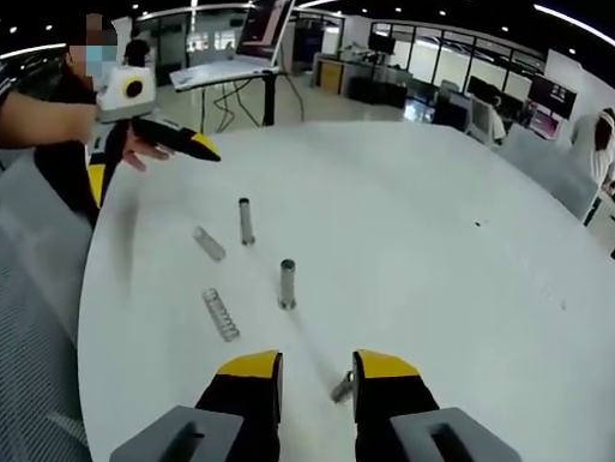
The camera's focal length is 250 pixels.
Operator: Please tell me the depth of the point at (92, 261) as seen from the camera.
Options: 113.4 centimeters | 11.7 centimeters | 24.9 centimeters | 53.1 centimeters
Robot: 24.9 centimeters
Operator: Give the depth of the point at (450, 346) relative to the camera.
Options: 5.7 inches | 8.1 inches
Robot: 8.1 inches
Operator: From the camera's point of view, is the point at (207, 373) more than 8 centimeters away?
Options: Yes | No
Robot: Yes
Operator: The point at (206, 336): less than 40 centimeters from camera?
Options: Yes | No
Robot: Yes
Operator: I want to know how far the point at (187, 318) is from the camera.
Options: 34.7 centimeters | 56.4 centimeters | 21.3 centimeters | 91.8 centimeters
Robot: 21.3 centimeters
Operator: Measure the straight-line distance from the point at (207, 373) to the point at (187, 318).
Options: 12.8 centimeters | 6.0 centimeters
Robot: 6.0 centimeters
